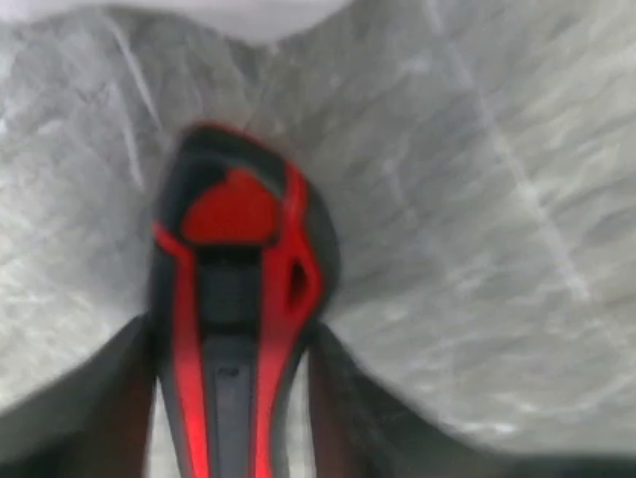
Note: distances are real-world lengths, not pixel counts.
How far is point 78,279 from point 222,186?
0.162ft

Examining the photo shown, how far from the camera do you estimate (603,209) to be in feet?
0.456

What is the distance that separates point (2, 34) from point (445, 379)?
0.142 meters

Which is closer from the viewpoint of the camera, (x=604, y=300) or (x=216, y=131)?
(x=216, y=131)

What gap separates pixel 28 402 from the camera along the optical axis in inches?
3.38

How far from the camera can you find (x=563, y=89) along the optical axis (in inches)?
4.67

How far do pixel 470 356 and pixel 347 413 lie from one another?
91 mm

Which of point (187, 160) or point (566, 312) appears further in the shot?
point (566, 312)

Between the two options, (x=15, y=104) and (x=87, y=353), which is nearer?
(x=15, y=104)

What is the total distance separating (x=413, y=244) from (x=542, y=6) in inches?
2.18

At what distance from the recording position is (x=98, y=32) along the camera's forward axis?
103 millimetres

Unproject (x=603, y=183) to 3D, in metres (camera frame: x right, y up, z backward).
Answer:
(0.061, 0.012, -0.134)

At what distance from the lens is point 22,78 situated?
10.7cm

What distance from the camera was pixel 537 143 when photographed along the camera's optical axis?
12.6 cm

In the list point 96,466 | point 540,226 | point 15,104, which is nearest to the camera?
point 96,466

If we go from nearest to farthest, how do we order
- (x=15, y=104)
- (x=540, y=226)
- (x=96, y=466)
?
(x=96, y=466), (x=15, y=104), (x=540, y=226)

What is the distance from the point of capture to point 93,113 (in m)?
0.113

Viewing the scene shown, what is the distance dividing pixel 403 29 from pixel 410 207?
0.131 feet

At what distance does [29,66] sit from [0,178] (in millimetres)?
28

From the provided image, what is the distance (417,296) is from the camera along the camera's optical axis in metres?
0.152

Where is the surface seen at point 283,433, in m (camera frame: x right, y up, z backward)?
(-0.009, -0.051, -0.156)

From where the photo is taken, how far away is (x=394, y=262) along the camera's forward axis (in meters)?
0.144

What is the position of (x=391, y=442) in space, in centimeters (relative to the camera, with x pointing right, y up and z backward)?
(0.9, -2.6, -7.6)
